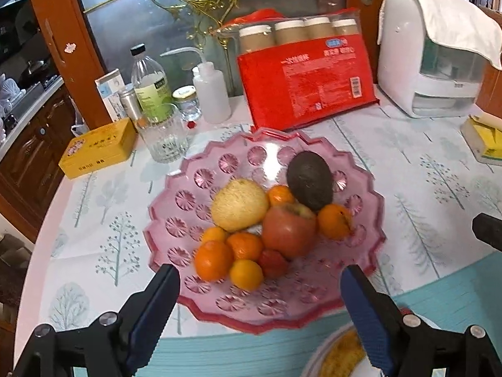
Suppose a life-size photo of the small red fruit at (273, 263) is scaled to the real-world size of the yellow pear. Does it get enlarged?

yes

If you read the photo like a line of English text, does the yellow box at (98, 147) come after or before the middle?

before

